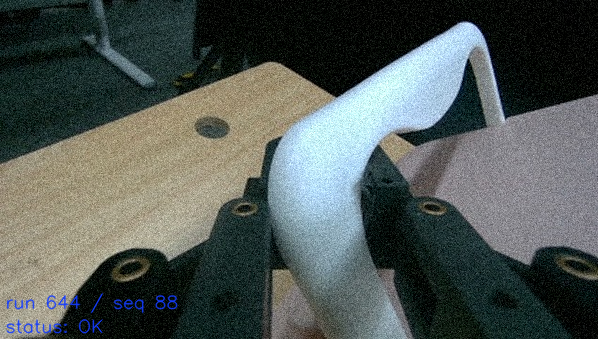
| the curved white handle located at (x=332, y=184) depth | 8.9 centimetres |
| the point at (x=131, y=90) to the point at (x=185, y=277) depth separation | 138.0 centimetres |
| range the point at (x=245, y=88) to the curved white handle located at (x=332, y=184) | 48.6 centimetres |
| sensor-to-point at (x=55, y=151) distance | 35.2 centimetres |
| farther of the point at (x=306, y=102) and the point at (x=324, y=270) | the point at (x=306, y=102) |
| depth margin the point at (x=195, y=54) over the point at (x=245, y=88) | 91.3 centimetres |
